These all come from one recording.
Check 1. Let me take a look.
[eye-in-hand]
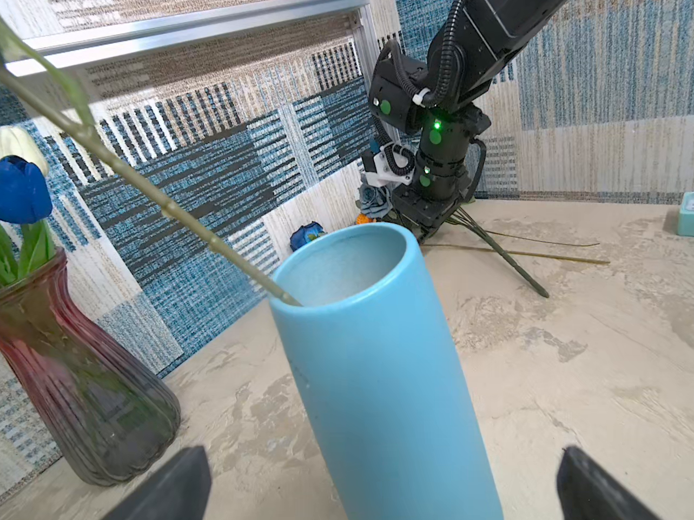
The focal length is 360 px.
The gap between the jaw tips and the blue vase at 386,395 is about 5.3 centimeters.
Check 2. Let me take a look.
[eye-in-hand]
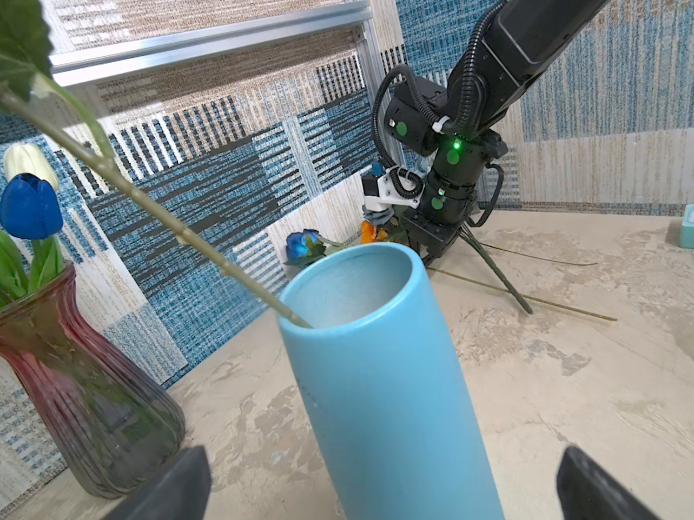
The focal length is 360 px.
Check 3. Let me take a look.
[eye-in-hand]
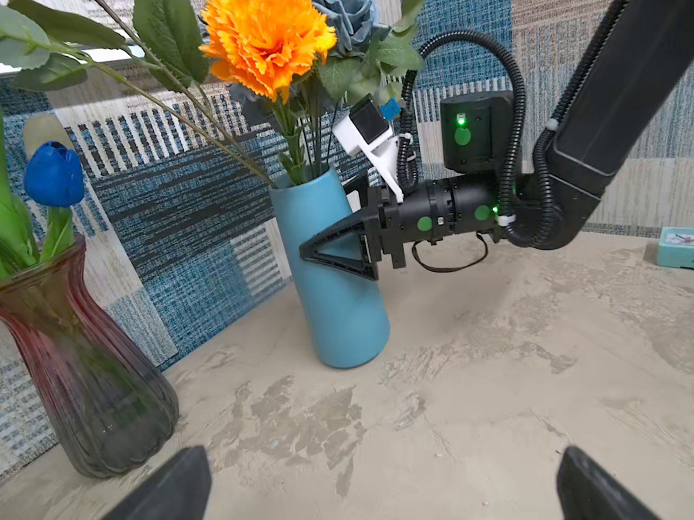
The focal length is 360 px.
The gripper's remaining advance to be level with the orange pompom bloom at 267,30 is 25.9 centimeters.
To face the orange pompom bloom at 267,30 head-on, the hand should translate 8.0 centimeters to the left and 10.9 centimeters up.
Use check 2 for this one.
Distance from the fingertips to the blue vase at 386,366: 4.9 centimeters.
